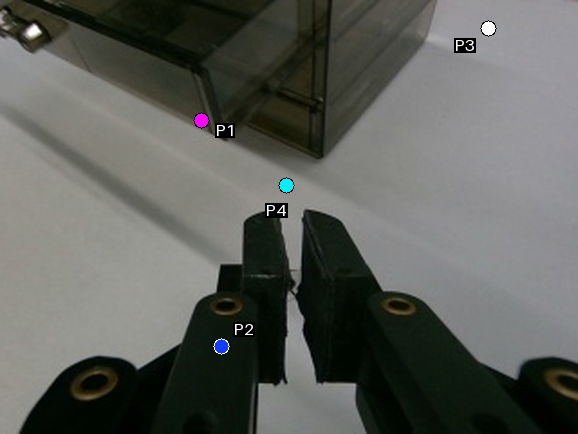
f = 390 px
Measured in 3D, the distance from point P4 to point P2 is 16 cm.
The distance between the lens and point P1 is 13 cm.
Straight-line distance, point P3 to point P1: 24 cm.
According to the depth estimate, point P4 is 21 cm from the camera.
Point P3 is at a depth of 28 cm.
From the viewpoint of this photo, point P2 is 6 cm away.
